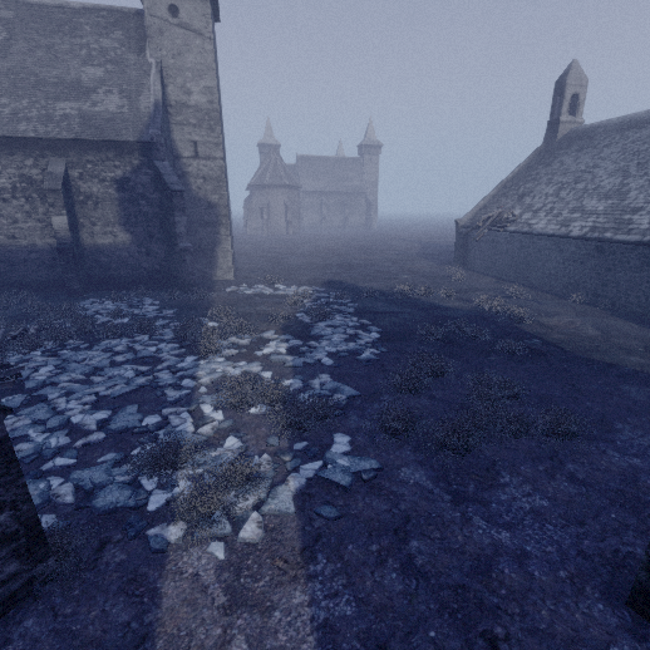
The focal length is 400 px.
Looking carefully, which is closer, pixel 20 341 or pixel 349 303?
pixel 20 341

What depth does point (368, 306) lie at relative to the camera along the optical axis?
1746cm

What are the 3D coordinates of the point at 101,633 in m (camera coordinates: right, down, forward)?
(-2.26, 3.13, 4.02)

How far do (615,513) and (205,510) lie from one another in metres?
5.70

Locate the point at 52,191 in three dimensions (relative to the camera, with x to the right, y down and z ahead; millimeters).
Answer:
(-11899, -5781, 18669)

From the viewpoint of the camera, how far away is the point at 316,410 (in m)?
8.21

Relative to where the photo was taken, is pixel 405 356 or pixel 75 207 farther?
pixel 75 207

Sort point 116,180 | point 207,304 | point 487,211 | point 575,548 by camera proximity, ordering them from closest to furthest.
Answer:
1. point 575,548
2. point 207,304
3. point 116,180
4. point 487,211

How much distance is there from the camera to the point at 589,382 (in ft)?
31.5

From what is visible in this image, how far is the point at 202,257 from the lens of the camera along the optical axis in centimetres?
2384

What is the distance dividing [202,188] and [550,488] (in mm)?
22105

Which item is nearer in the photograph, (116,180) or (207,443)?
(207,443)

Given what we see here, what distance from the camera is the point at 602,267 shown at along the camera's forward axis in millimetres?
17196

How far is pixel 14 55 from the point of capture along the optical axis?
19.8 metres

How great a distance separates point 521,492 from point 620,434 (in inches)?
121

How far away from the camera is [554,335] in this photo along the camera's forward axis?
13.2m

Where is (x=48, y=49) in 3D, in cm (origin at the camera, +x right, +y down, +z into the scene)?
(-1274, -1267, 2013)

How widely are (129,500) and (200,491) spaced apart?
108 centimetres

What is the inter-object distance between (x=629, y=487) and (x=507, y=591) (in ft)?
10.3

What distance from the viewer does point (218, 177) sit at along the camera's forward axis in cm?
2285

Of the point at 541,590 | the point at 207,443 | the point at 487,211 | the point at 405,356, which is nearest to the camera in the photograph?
the point at 541,590

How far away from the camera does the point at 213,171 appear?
22719 mm

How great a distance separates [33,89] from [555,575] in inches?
1010
